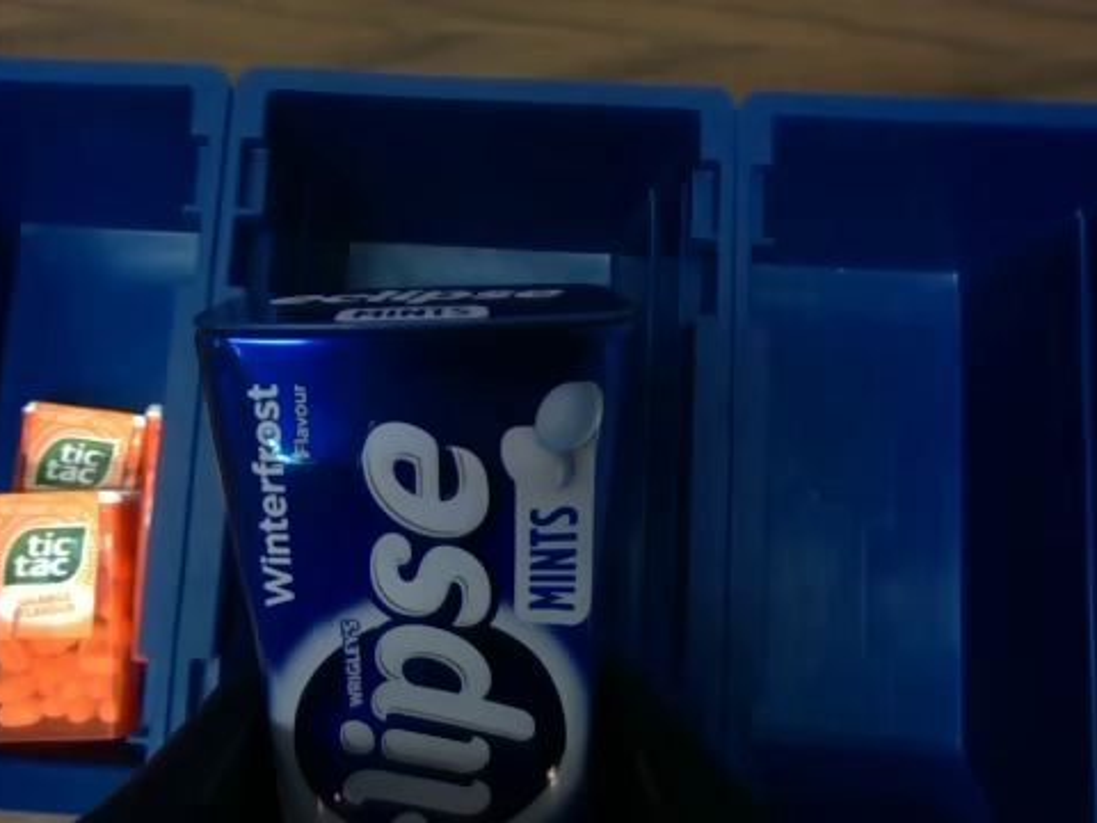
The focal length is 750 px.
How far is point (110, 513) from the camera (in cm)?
19.0
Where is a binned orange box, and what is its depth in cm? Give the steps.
Location: (60, 536)
Edge pixels: (60, 492), (60, 739)
Size in pixels = 739 − 492 = 247 px
Actual size ≈ 6.1 cm
Distance from the camera = focal length × actual size ÷ size in pixels = 750 × 6.1 ÷ 247 = 18.5 cm
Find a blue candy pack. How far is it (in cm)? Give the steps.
Location: (417, 403)
Edge pixels: (237, 558), (596, 552)
Size in pixels = √((596 − 237)² + (558 − 552)²) = 359 px
Actual size ≈ 3.0 cm
Distance from the camera = focal length × actual size ÷ size in pixels = 750 × 3.0 ÷ 359 = 6.3 cm
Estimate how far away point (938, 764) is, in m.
0.20
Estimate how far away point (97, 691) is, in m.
0.18
